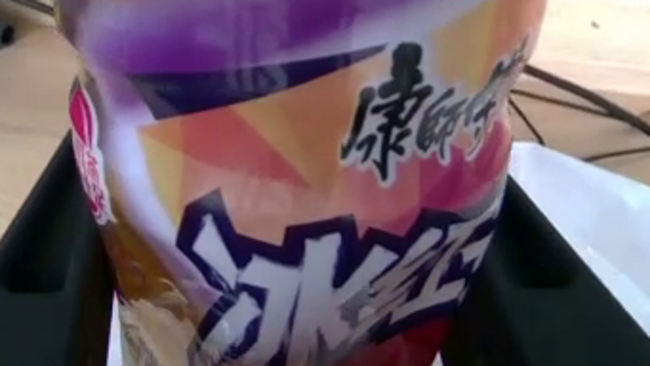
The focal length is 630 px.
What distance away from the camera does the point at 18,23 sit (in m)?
0.473

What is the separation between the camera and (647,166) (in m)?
0.371

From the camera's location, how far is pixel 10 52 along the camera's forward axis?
17.29 inches

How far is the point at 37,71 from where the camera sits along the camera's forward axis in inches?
16.52

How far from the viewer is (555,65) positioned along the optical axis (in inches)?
16.96

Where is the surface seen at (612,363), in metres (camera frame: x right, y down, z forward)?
(0.032, 0.020, 0.077)

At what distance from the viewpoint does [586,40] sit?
41.9 centimetres

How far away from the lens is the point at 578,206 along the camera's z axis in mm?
204

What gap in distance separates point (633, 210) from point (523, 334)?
0.134 meters

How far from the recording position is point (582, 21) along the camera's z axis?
413 millimetres

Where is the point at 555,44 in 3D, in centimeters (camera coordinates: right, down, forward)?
(14.9, -9.2, 42.4)

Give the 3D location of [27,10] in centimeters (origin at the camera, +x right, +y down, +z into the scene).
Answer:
(-26.2, -15.1, 49.2)

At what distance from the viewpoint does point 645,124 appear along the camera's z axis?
1.315 ft
